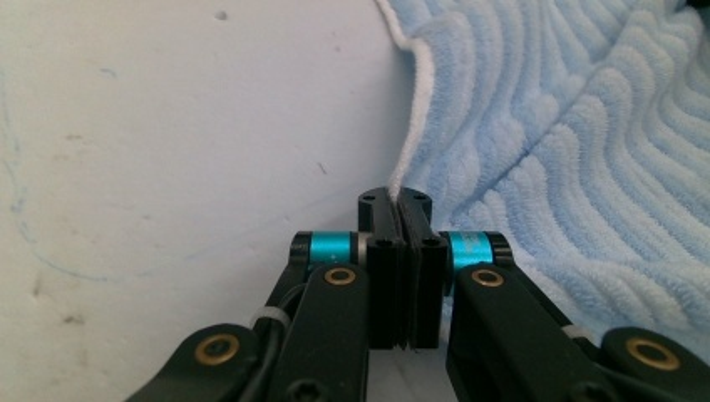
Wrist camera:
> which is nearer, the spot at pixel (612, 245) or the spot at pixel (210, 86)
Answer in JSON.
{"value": "spot at pixel (612, 245)"}
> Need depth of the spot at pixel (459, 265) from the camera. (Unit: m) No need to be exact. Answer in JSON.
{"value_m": 0.08}
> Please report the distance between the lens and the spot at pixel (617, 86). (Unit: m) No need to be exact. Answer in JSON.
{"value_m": 0.16}
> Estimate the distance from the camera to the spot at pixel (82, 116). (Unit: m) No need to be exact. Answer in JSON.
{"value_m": 0.13}
